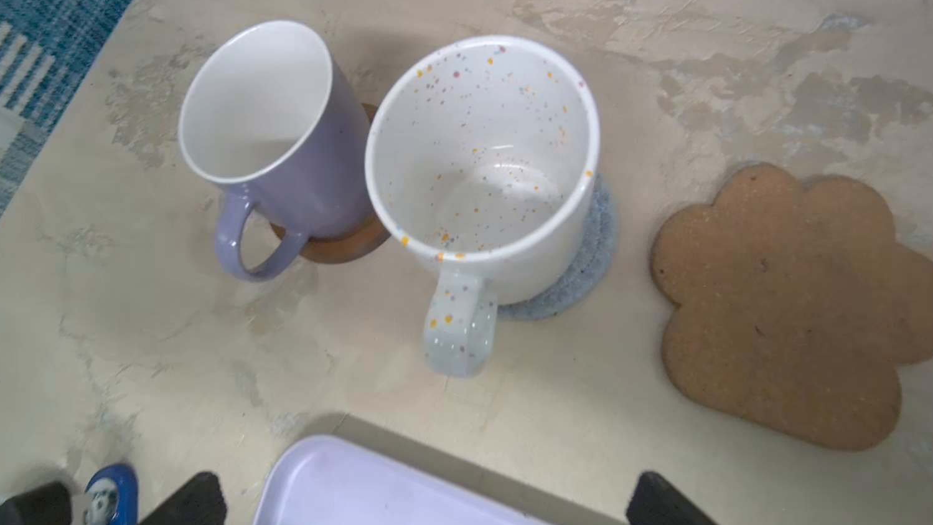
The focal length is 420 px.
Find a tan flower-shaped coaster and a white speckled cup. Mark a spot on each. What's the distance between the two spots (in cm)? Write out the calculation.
Tan flower-shaped coaster: at (809, 302), depth ≈ 19.6 cm
White speckled cup: at (485, 129), depth ≈ 21.6 cm
Offset in the image plane ≈ 17.0 cm
Depth offset = 21.6 − 19.6 = 2.0 cm
Distance = √(offset in the image plane² + depth offset²) = √(17.0² + 2.0²) = 17.1 cm
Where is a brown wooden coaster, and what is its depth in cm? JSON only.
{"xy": [344, 248], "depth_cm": 26.7}
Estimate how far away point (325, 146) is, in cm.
20.2
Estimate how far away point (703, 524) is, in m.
0.08
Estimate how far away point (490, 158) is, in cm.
23.4
